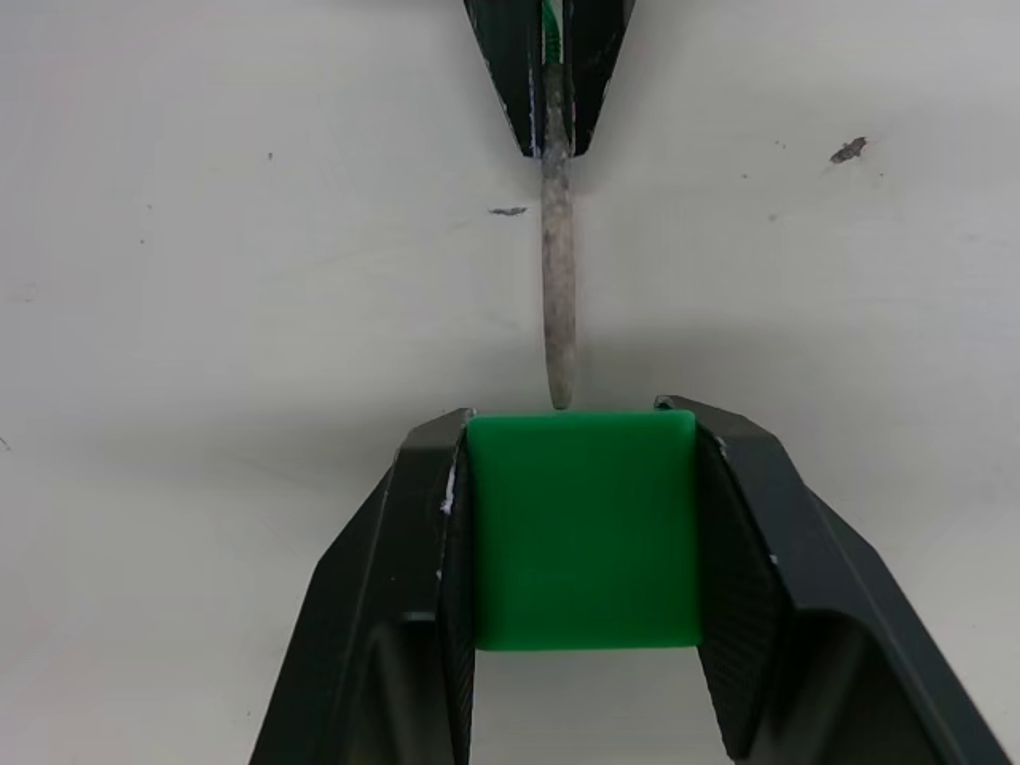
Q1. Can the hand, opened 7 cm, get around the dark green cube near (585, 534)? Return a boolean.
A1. True

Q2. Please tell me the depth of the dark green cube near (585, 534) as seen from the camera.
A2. 7.7 cm

